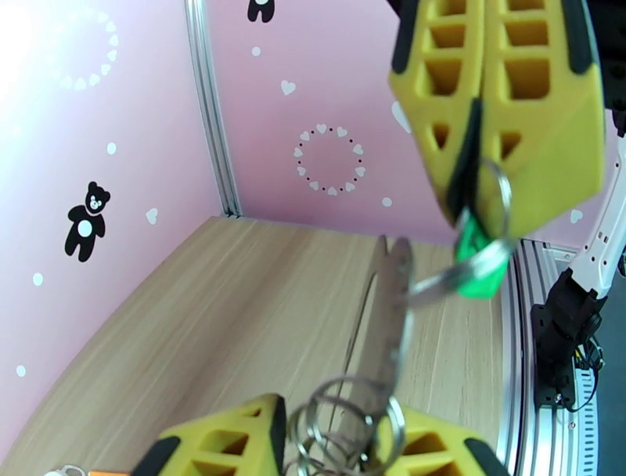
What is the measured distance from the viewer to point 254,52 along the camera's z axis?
627mm

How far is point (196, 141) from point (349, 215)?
421mm

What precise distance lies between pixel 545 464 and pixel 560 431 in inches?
2.12

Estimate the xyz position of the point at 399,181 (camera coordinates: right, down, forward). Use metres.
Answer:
(0.169, -0.138, 0.682)

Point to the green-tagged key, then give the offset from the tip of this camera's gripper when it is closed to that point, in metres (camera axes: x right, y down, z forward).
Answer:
(475, 254), offset (0.026, -0.047, -0.035)

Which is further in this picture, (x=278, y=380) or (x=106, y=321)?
(x=106, y=321)

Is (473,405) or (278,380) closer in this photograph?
(473,405)

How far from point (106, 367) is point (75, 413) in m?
0.11

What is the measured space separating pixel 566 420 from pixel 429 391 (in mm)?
218

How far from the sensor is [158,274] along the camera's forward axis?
2.119 feet

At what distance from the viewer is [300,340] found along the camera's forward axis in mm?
478

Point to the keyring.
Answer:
(389, 313)

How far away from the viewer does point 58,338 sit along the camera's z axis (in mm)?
429

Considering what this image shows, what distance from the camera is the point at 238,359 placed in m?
0.46

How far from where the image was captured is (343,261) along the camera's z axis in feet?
2.04

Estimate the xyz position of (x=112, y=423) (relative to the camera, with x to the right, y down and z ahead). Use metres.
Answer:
(-0.315, 0.267, 0.354)

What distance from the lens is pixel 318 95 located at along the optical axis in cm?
64.2

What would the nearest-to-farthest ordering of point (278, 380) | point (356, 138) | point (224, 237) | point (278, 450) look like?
point (278, 450)
point (278, 380)
point (356, 138)
point (224, 237)

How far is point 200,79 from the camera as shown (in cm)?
68.7
